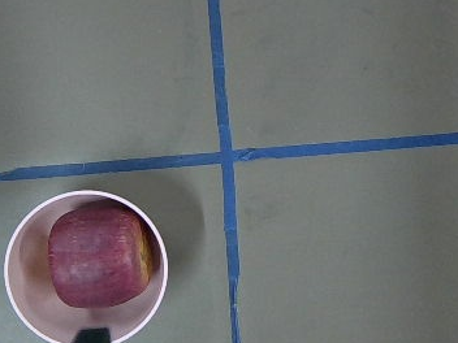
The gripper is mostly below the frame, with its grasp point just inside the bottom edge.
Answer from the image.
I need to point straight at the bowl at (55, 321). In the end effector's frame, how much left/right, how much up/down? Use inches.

left 6.5 in / down 5.1 in

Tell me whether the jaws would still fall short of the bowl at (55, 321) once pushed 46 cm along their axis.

no

